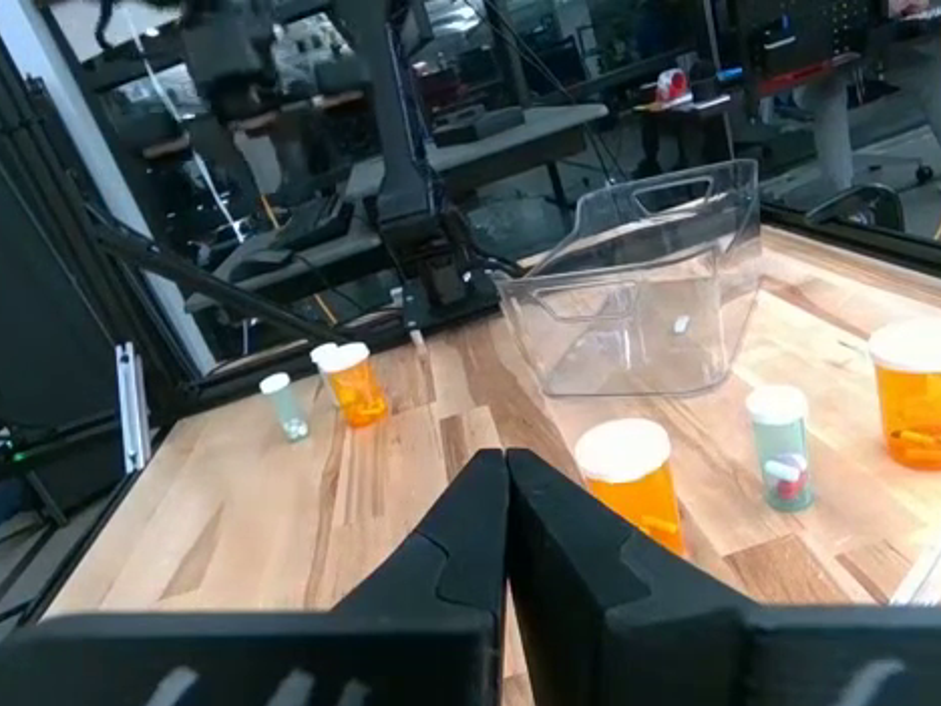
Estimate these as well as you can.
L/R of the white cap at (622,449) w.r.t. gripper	Right
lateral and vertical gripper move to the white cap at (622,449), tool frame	7.3 cm right, 9.7 cm down
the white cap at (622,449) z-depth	31.8 cm
